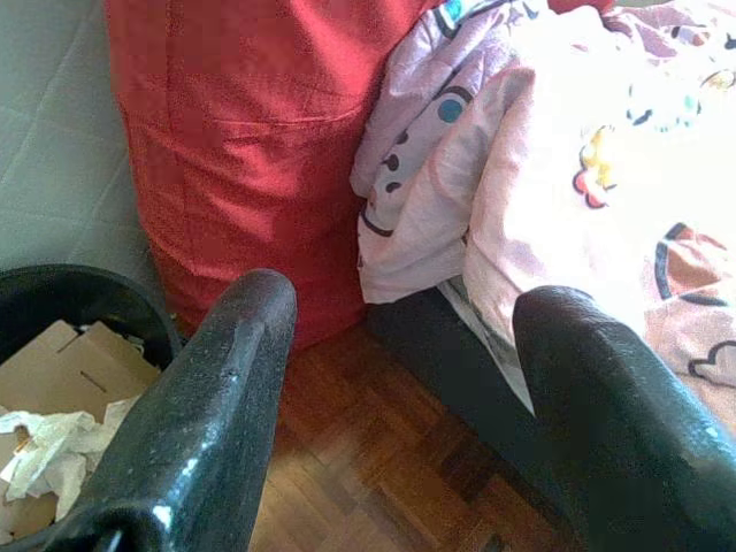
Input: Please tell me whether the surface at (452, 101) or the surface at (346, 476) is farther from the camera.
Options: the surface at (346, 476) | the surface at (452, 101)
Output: the surface at (346, 476)
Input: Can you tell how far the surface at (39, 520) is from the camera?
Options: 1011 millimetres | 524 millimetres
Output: 524 millimetres
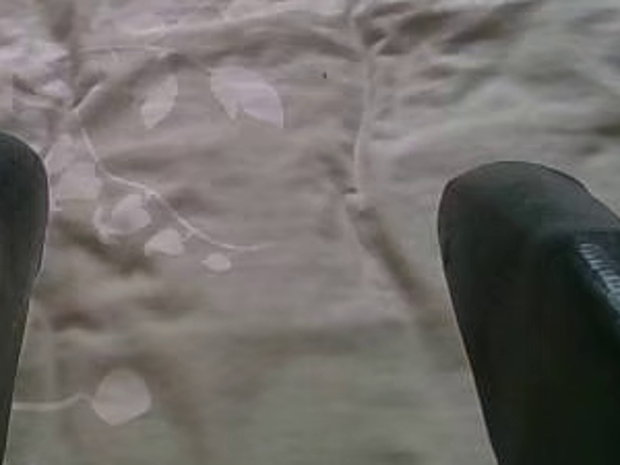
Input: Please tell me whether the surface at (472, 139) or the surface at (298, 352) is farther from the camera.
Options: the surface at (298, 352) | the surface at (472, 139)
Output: the surface at (472, 139)
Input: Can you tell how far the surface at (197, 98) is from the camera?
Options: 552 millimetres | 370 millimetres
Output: 370 millimetres
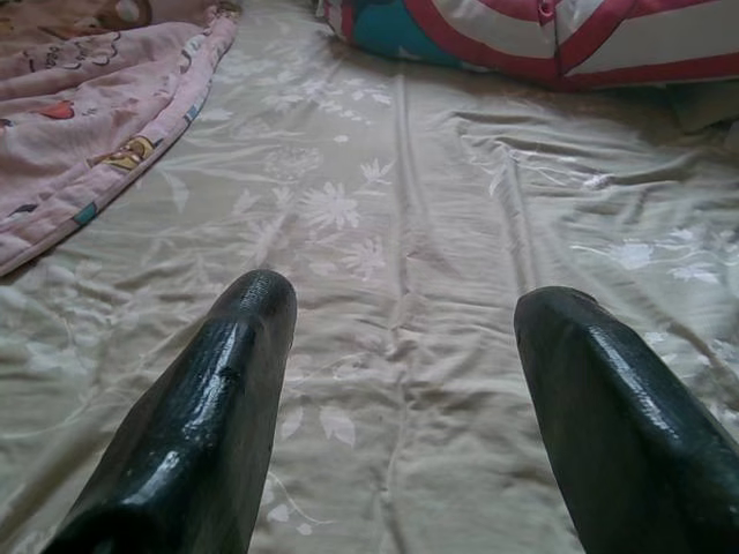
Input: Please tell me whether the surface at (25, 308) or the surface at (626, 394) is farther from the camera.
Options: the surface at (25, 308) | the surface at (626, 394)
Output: the surface at (25, 308)
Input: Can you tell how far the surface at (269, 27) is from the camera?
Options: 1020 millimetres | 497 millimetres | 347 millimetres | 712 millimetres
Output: 1020 millimetres
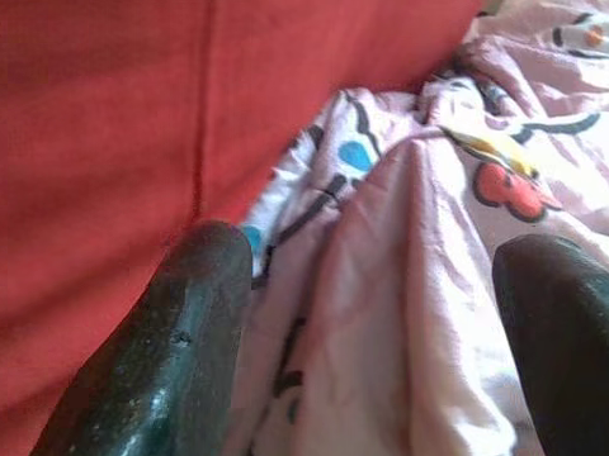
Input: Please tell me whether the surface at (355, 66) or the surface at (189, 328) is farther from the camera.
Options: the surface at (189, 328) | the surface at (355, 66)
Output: the surface at (355, 66)
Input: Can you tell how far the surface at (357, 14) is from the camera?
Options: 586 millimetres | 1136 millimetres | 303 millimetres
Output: 303 millimetres
